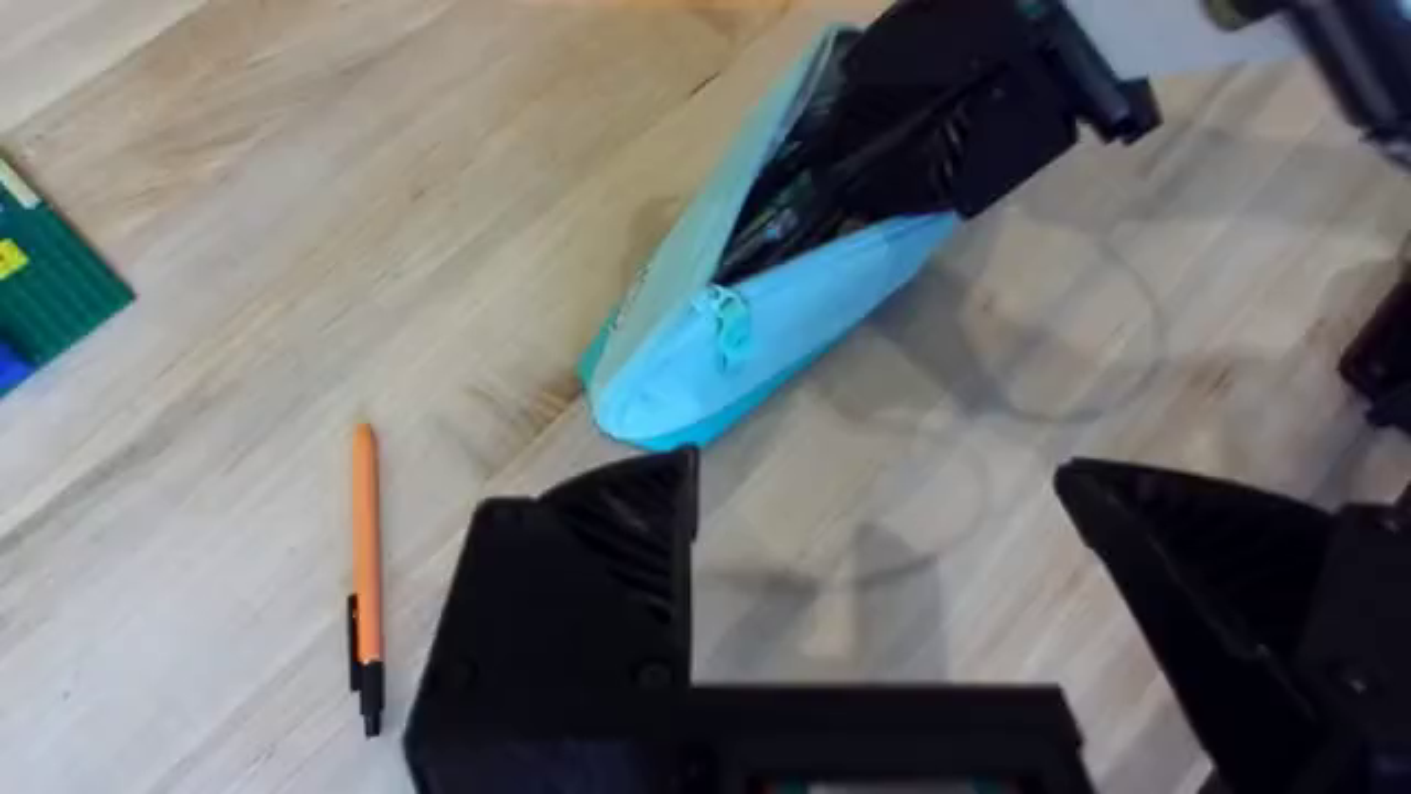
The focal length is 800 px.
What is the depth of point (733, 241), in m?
0.364
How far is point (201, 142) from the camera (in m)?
0.439
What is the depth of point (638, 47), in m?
0.481
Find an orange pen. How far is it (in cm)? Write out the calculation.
Pixel: (364, 561)
Opposite edges: (361, 424), (367, 735)
Size in pixels = sqrt((367 - 361)^2 + (735 - 424)^2) = 311 px
Physical size ≈ 14.6 cm
Depth = focal length * physical size / size in pixels = 800 * 14.6 / 311 = 37.6 cm
